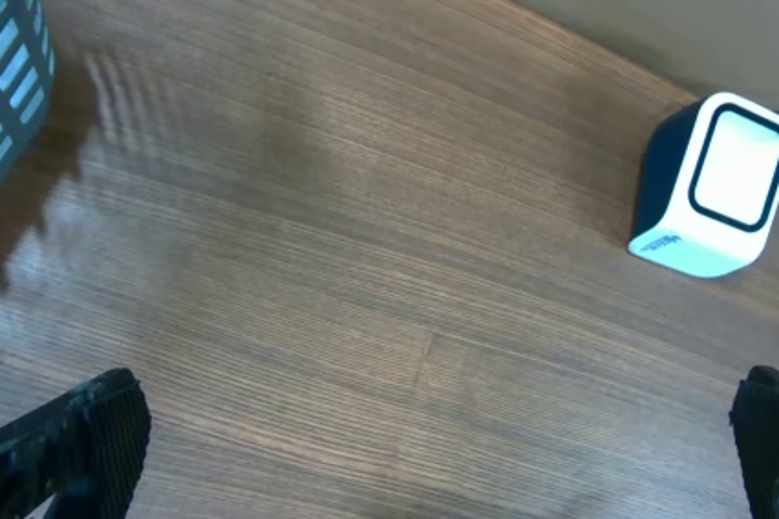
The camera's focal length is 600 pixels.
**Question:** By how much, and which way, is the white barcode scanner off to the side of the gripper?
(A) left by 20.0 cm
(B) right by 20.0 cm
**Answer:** B

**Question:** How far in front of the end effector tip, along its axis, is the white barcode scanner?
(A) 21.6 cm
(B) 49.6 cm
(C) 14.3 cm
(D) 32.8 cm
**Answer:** D

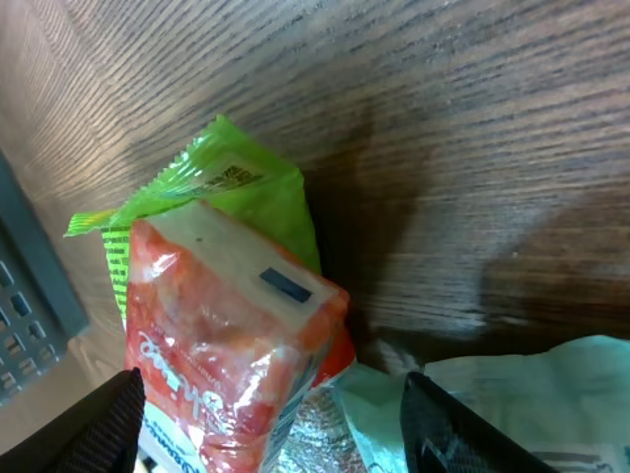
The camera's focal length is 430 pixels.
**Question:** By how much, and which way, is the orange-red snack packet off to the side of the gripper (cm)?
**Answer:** Left by 0.7 cm.

